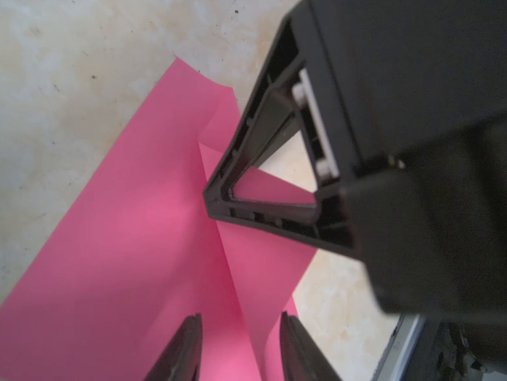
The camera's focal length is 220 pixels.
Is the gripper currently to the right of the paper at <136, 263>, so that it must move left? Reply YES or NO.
YES
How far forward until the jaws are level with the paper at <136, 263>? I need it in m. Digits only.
0.03
